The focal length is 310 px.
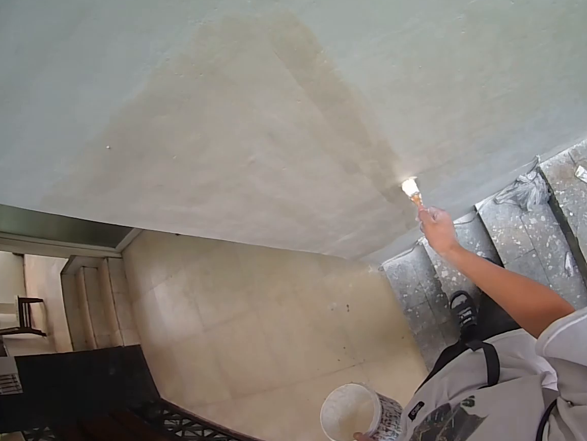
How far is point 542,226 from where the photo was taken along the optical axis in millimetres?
1014

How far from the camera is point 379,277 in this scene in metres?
1.830

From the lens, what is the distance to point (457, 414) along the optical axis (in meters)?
0.297

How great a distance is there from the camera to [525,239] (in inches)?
41.66

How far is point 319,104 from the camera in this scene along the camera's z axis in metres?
0.344

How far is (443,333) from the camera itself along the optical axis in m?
1.479

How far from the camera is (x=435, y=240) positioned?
1.712 feet

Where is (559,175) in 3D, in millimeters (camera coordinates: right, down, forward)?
(1032, -195, 898)

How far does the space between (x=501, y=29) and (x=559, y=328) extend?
36.4 cm

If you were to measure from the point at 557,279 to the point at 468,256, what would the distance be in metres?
0.961

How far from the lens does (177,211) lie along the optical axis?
0.456m

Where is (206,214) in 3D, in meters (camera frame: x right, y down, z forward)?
(-0.144, -0.011, 0.501)

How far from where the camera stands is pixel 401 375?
174.6 cm

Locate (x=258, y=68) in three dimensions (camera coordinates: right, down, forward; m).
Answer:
(-0.039, -0.140, 0.268)
